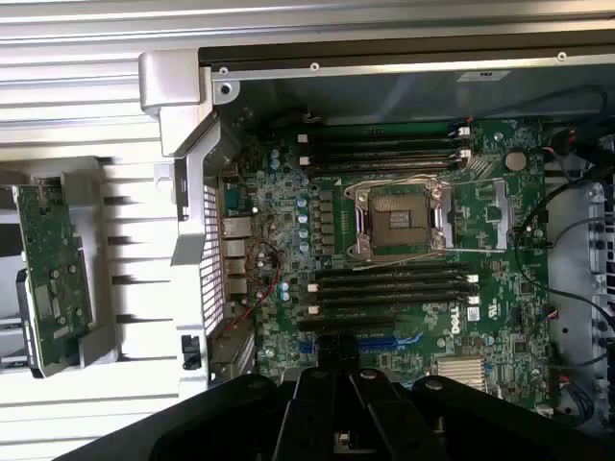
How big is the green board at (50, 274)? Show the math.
Physical size: about 15.5 cm
Edges: (40, 186), (62, 367)
Apparent size = sqrt((62 - 40)^2 + (367 - 186)^2) = 182 px
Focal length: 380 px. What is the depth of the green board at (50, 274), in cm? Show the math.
Distance from the camera = focal length * physical size / apparent size = 380 * 15.5 / 182 = 32.4 cm
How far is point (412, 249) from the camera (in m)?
0.36
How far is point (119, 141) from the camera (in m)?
0.37
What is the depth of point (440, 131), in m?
0.35
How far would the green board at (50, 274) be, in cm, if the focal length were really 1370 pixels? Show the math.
Distance from the camera = focal length * physical size / apparent size = 1370 * 15.5 / 182 = 116.7 cm
